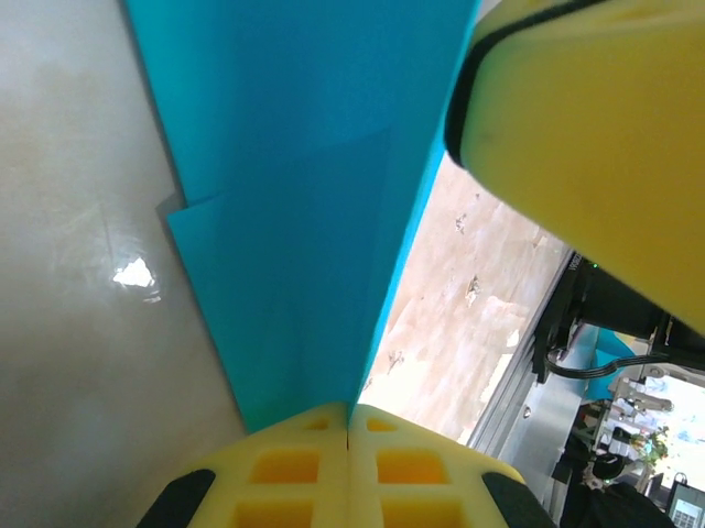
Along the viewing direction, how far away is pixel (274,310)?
The distance from the camera to pixel (274,310) is 0.078 m.
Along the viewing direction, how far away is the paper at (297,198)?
The distance from the camera to the paper at (297,198) is 0.067 m.
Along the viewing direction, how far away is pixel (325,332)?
The distance from the camera to pixel (325,332) is 0.080 m.
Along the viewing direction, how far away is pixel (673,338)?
The distance from the camera to pixel (673,338) is 0.330 m.
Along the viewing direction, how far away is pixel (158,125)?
The distance from the camera to pixel (158,125) is 0.062 m.
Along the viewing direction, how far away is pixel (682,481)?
The distance from the camera to pixel (682,481) is 2.871 m.
